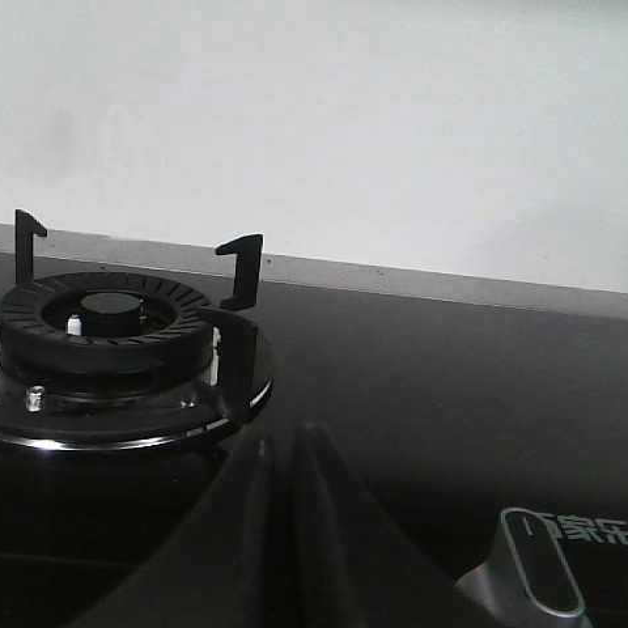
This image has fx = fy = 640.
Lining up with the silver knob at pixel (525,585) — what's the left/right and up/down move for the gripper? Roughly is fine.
3 in right, 3 in down
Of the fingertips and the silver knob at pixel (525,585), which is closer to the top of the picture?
the fingertips
